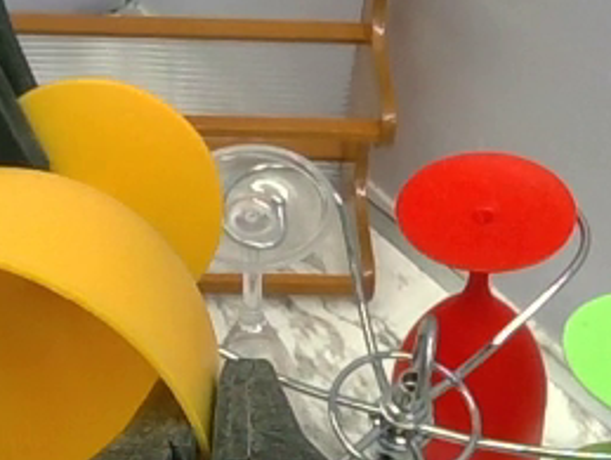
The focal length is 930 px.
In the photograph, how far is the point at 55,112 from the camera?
257mm

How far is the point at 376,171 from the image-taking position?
34.98 inches

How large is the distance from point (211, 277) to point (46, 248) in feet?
2.12

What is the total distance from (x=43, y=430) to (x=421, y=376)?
0.573 ft

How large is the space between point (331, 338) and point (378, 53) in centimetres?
23.5

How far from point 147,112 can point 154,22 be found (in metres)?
0.54

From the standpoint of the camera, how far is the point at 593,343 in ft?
1.18

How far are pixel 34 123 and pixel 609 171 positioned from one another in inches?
20.43

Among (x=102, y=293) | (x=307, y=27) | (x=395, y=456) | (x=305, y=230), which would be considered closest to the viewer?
(x=102, y=293)

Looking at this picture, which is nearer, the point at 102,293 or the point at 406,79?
the point at 102,293

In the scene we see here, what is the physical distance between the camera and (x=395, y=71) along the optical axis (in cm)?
81.4

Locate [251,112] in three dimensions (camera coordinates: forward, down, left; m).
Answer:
(0.874, -0.110, 0.052)

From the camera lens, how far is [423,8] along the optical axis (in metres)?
0.76

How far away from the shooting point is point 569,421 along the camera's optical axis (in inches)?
29.00

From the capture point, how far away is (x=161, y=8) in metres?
1.05

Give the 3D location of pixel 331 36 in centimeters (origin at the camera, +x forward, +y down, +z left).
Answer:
(78.8, -16.2, -2.1)

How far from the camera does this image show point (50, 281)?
0.383 ft

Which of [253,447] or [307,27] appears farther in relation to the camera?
[307,27]

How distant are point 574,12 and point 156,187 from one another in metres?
0.47

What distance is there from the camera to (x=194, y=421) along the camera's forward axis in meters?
0.11

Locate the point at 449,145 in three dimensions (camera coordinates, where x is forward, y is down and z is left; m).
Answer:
(0.802, -0.072, -0.122)

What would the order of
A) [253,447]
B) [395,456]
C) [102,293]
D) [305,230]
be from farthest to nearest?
[305,230] → [395,456] → [102,293] → [253,447]

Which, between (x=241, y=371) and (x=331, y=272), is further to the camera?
(x=331, y=272)
